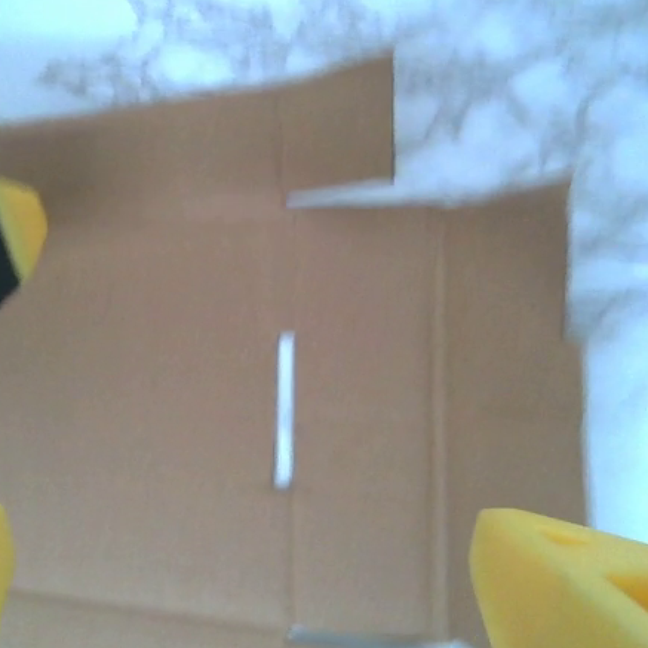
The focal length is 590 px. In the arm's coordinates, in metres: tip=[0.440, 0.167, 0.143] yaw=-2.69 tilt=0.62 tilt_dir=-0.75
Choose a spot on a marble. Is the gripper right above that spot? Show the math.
Marble: pixel (639, 319)
Where the gripper would land: (331, 455)
Offset right in the picture ≈ 0.104 m
Offset up in the picture ≈ 0.047 m
Picture right, in the arm's axes = (cos(yaw), sin(yaw)) = (cos(-2.69), sin(-2.69)) = (-0.900, -0.436)
Picture up, in the arm's axes = (-sin(yaw), cos(yaw)) = (0.436, -0.900)
Move = offset right × picture right + offset up × picture up = 0.104 × (-0.900, -0.436) + 0.047 × (0.436, -0.900) = (-0.073, -0.088) m
Target = tip + move = (0.440, 0.167) + (-0.073, -0.088) = (0.367, 0.079) m
Distance to move = √((-0.073)² + (-0.088)²) = 0.114 m
Lined up (within 0.02 m)? 0.114 ≥ 0.02, so no
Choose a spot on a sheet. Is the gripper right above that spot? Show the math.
Sheet: pixel (135, 438)
Where the gripper would land: (331, 455)
Offset right in the picture ≈ -0.079 m
Offset up in the picture ≈ 0.004 m
Picture right, in the arm's axes = (cos(yaw), sin(yaw)) = (cos(-2.69), sin(-2.69)) = (-0.900, -0.436)
Picture up, in the arm's axes = (-sin(yaw), cos(yaw)) = (0.436, -0.900)
Move = offset right × picture right + offset up × picture up = -0.079 × (-0.900, -0.436) + 0.004 × (0.436, -0.900) = (0.073, 0.031) m
Target = tip + move = (0.440, 0.167) + (0.073, 0.031) = (0.513, 0.198) m
Distance to move = √(0.073² + 0.031²) = 0.079 m
Lined up (within 0.02 m)? 0.079 ≥ 0.02, so no
